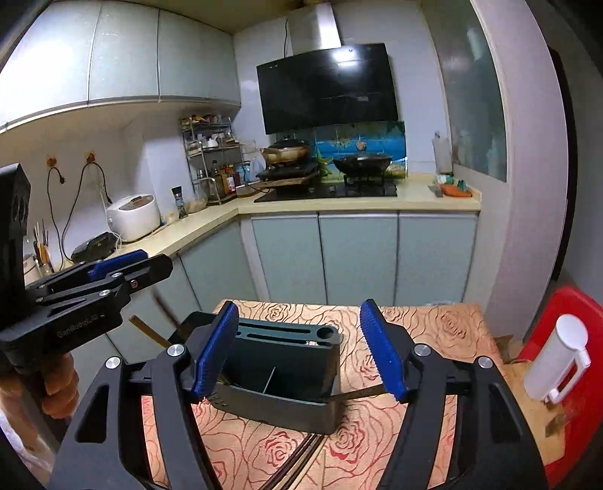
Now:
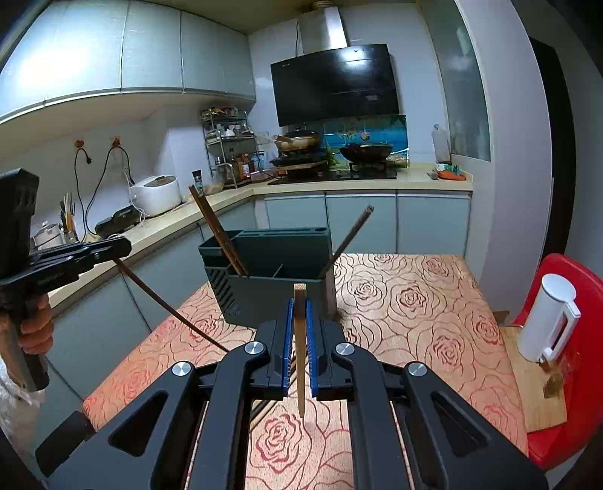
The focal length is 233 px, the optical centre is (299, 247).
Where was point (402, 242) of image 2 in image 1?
[402, 269]
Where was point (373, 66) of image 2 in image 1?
[369, 68]
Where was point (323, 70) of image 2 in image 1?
[314, 72]
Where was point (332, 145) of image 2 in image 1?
[323, 154]
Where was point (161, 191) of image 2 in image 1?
[137, 214]
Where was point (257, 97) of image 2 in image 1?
[242, 102]
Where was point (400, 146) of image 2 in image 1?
[398, 156]
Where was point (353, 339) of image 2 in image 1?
[361, 436]
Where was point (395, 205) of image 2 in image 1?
[395, 227]
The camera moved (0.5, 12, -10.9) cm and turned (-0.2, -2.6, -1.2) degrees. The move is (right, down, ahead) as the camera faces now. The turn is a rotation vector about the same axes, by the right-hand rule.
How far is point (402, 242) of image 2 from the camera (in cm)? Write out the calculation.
Same point in image 1: (402, 269)
Lens distortion: too large to triangulate
Estimated depth: about 110.4 cm
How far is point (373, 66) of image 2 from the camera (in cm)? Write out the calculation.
Same point in image 1: (369, 68)
Lens distortion: too large to triangulate
Estimated depth: about 108.8 cm
